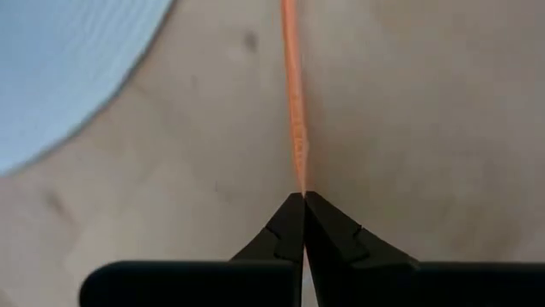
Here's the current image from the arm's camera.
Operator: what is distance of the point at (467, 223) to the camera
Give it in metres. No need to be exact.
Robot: 0.10 m
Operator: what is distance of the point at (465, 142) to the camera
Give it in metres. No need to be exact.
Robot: 0.10 m
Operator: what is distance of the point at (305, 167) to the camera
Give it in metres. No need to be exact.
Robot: 0.11 m
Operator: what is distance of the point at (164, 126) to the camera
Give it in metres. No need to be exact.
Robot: 0.13 m
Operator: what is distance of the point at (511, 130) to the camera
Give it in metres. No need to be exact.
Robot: 0.10 m
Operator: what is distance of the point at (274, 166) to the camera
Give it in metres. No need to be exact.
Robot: 0.12 m
